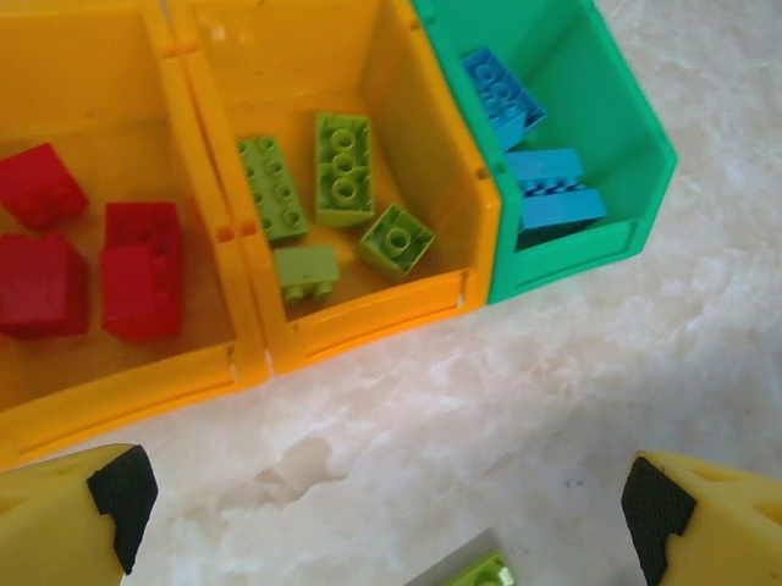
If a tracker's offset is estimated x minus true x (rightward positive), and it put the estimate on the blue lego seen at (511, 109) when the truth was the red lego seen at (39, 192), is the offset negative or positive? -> positive
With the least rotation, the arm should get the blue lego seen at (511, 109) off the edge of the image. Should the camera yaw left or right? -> left
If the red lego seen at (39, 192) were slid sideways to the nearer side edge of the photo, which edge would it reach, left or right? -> left
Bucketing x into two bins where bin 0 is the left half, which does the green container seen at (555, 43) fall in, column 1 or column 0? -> column 1
